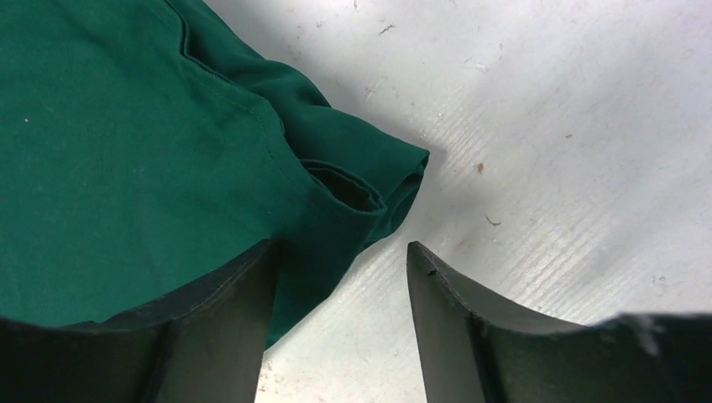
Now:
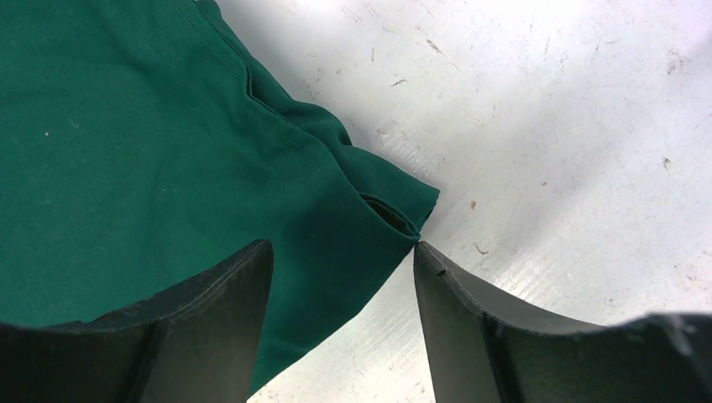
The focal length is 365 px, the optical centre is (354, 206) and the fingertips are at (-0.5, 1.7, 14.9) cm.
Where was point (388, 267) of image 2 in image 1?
[350, 247]
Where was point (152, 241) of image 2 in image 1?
[136, 224]
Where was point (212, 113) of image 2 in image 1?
[167, 81]
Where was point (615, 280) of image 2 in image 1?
[668, 254]
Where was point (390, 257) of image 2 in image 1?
[347, 235]
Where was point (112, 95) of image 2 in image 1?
[77, 73]
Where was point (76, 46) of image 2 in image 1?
[34, 23]
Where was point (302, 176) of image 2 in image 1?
[248, 141]
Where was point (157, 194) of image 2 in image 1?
[130, 175]
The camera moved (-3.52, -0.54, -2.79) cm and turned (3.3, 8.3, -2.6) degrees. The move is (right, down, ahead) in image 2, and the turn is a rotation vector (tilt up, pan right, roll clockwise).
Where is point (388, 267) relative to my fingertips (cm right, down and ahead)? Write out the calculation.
In image 1: (350, 247)
Lens distortion: small
Without the rotation = (350, 247) rotated by (-3.3, -8.3, 2.6) degrees = (294, 268)
Shift in x = 294 - 388 = -94 px
Pixels from centre = 294 - 354 = -60 px
Depth = (focal length * move right - pixels from centre * move ahead) / shift = (365 * (-3.52) - (-60) * (-2.79)) / (-94) = (-1284.8 - 167.4) / (-94) = -1452.2 / (-94) = 15.4 cm
Right of the camera = (x - centre x) * depth / focal length = (388 - 354) * 15.4 / 365 = 1.4 cm
Down from the camera = (y - centre y) * depth / focal length = (267 - 206) * 15.4 / 365 = 2.6 cm
Offset = (right, down, depth) - fingertips = (1.4, 2.6, 15.4) - (-0.5, 1.7, 14.9) = (1.9, 0.9, 0.5) cm
Would the fingertips close on that exact spot? yes
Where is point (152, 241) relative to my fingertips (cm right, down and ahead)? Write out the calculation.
In image 1: (136, 224)
Lens distortion: small
Without the rotation = (136, 224) rotated by (-3.3, -8.3, 2.6) degrees = (55, 236)
Shift in x = 55 - 152 = -97 px
Pixels from centre = 55 - 354 = -299 px
Depth = (focal length * move right - pixels from centre * move ahead) / shift = (365 * (-3.52) - (-299) * (-2.79)) / (-97) = (-1284.8 - 834.21) / (-97) = -2119.01 / (-97) = 21.8 cm
Right of the camera = (x - centre x) * depth / focal length = (152 - 354) * 21.8 / 365 = -12.1 cm
Down from the camera = (y - centre y) * depth / focal length = (241 - 206) * 21.8 / 365 = 2.1 cm
Offset = (right, down, depth) - fingertips = (-12.1, 2.1, 21.8) - (-0.5, 1.7, 14.9) = (-11.6, 0.4, 6.9) cm
Would the fingertips close on that exact spot? no
